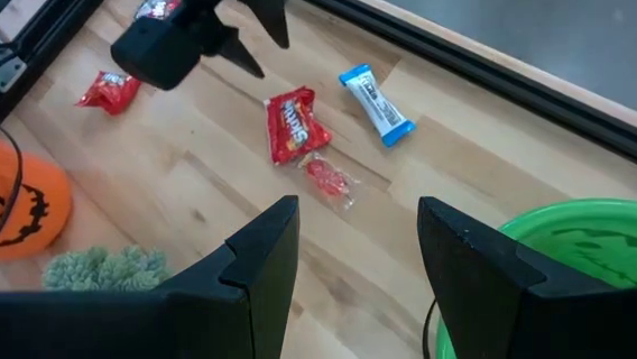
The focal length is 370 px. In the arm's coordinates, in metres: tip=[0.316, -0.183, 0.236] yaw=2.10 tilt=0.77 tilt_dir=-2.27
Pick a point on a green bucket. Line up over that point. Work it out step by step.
Green bucket: pixel (618, 239)
Going straight down, the gripper lands at: (427, 266)
Offset right in the picture ≈ 0.115 m
Offset up in the picture ≈ 0.008 m
Picture right, in the arm's axes = (cos(yaw), sin(yaw)) = (cos(2.10), sin(2.10)) = (-0.505, 0.863)
Picture up, in the arm's axes = (-sin(yaw), cos(yaw)) = (-0.863, -0.505)
Move = offset right · picture right + offset up · picture up = 0.115 · (-0.505, 0.863) + 0.008 · (-0.863, -0.505) = (-0.065, 0.095) m
New position = tip + move = (0.316, -0.183) + (-0.065, 0.095) = (0.251, -0.088) m
Distance to move = √((-0.065)² + 0.095²) = 0.115 m
Lined up before moving (within 0.02 m)? 0.115 ≥ 0.02, so no
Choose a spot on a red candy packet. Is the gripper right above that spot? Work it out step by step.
Red candy packet: pixel (298, 135)
Going straight down, the gripper lands at: (427, 266)
Offset right in the picture ≈ -0.116 m
Offset up in the picture ≈ 0.128 m
Picture right, in the arm's axes = (cos(yaw), sin(yaw)) = (cos(2.10), sin(2.10)) = (-0.505, 0.863)
Picture up, in the arm's axes = (-sin(yaw), cos(yaw)) = (-0.863, -0.505)
Move = offset right · picture right + offset up · picture up = -0.116 · (-0.505, 0.863) + 0.128 · (-0.863, -0.505) = (-0.052, -0.165) m
New position = tip + move = (0.316, -0.183) + (-0.052, -0.165) = (0.264, -0.348) m
Distance to move = √((-0.052)² + (-0.165)²) = 0.173 m
Lined up (within 0.02 m)? 0.173 ≥ 0.02, so no
